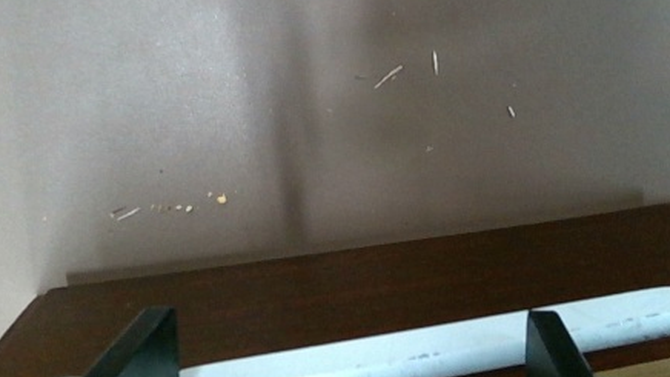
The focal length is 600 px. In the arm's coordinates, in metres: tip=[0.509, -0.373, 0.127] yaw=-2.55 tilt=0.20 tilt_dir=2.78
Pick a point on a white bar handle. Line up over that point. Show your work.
White bar handle: pixel (431, 353)
Going straight down, the gripper lands at: (335, 158)
Offset right in the picture ~ 0.021 m
Offset up in the picture ~ -0.008 m
Picture right, in the arm's axes = (cos(yaw), sin(yaw)) = (cos(-2.55), sin(-2.55)) = (-0.830, -0.558)
Picture up, in the arm's axes = (-sin(yaw), cos(yaw)) = (0.558, -0.830)
Move = offset right * picture right + offset up * picture up = 0.021 * (-0.830, -0.558) + (-0.008) * (0.558, -0.830) = (-0.022, -0.005) m
Goal = tip + move = (0.509, -0.373) + (-0.022, -0.005) = (0.487, -0.378) m
Length of the move = sqrt((-0.022)**2 + (-0.005)**2) = 0.023 m
Lined up to begin with (within 0.02 m)? 0.023 >= 0.02, so no
